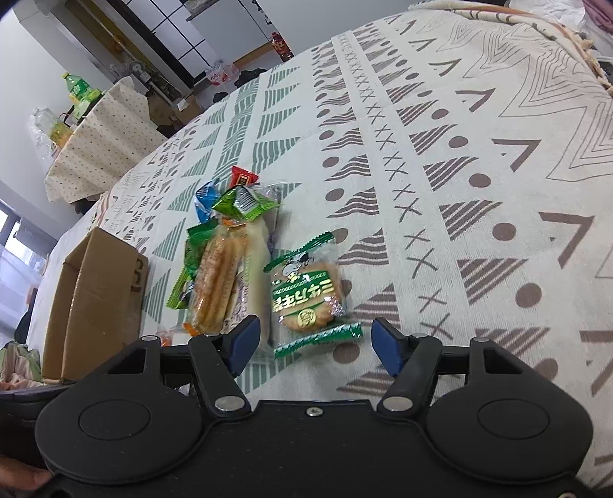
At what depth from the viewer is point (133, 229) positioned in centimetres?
46.1

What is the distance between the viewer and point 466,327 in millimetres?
143

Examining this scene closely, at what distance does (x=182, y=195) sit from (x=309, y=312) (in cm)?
32.9

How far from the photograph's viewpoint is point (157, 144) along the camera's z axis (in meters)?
0.918

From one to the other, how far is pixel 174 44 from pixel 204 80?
610 millimetres

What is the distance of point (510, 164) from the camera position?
0.170 metres

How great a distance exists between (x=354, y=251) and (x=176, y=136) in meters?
0.629

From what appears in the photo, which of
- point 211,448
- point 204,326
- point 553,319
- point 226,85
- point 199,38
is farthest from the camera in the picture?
point 199,38

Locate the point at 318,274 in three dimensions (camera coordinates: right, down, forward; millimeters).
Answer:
(3, 15, 188)

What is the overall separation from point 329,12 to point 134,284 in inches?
57.41

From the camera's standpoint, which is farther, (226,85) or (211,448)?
(226,85)

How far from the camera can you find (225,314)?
0.210 metres

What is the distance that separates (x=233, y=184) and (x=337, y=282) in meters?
0.186

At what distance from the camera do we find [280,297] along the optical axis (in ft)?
0.633

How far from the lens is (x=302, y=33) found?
115.5cm

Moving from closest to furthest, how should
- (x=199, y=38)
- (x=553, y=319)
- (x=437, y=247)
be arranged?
(x=553, y=319) → (x=437, y=247) → (x=199, y=38)

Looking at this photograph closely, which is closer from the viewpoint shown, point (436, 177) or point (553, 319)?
point (553, 319)

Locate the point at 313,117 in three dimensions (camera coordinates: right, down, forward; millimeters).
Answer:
(-1, -166, 329)

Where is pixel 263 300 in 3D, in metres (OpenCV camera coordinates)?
(-0.038, 0.036, 0.207)

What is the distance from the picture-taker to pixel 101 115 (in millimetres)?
715

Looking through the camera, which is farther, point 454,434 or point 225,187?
point 225,187

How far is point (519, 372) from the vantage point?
6.1 centimetres

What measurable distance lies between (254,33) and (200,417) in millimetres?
2822
